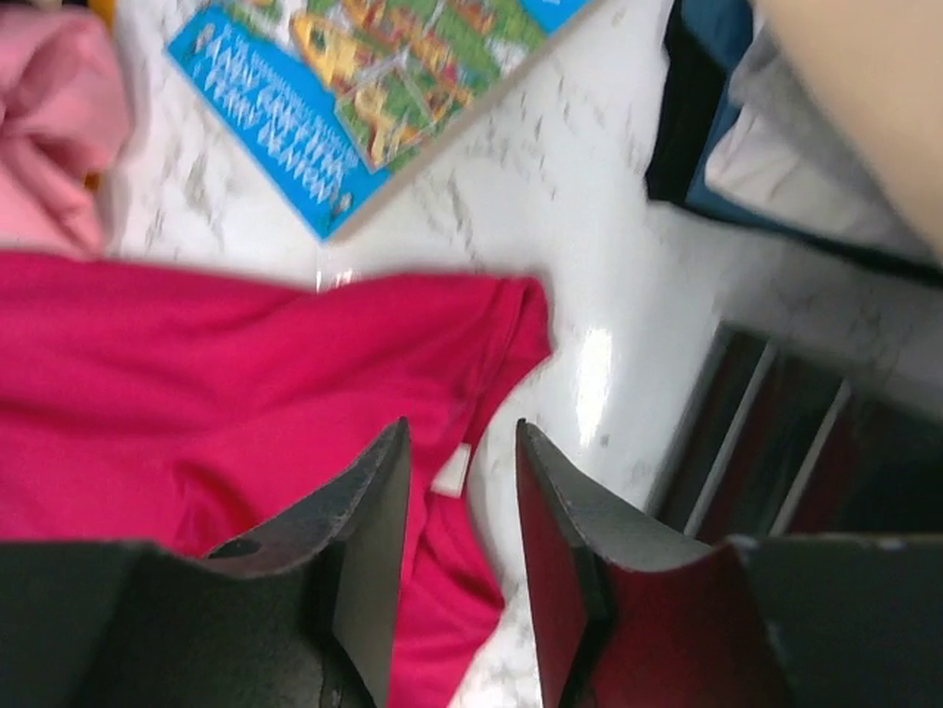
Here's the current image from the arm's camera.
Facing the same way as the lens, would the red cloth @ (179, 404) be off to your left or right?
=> Left.
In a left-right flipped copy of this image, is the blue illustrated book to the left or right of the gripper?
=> Right.
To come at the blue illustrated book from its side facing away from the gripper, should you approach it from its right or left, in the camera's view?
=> Left.
